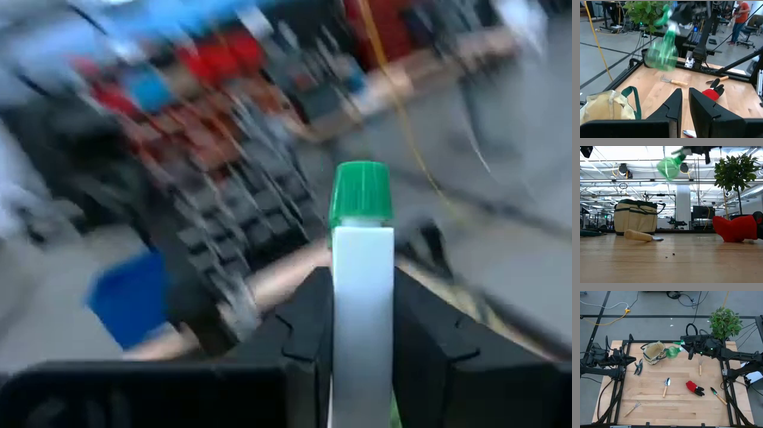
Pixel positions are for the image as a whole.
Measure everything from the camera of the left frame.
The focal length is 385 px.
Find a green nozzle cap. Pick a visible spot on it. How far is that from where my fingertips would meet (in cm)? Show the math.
Where the fingertips would meet: pixel (353, 280), depth ≈ 10.9 cm
Green nozzle cap: pixel (362, 195), depth ≈ 9.3 cm
Forward = object depth - fingertip depth = 9.3 - 10.9 = -1.6 cm
Right of the fingertips ≈ 0.1 cm
Down from the fingertips ≈ -2.3 cm
Distance = √(forward² + right² + down²) = √((-1.6)² + 0.1² + (-2.3)²) = 2.8 cm
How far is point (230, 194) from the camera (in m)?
2.219
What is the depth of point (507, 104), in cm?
360.1
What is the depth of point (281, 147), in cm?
223.4
